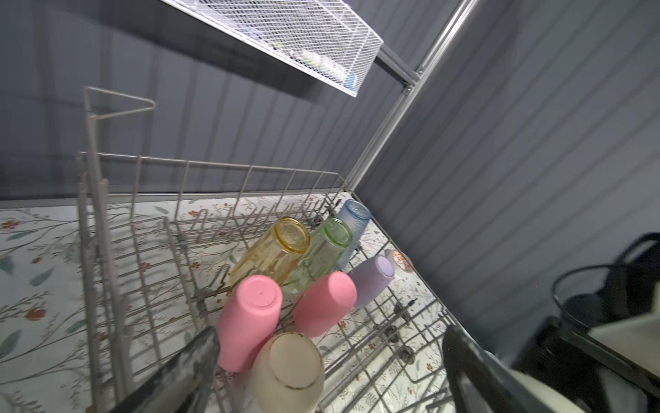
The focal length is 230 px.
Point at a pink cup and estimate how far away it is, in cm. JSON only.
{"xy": [251, 313], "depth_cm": 27.2}
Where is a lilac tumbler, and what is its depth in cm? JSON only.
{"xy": [372, 276], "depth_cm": 46.2}
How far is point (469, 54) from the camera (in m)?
0.694
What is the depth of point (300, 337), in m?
0.301
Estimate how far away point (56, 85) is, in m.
0.321
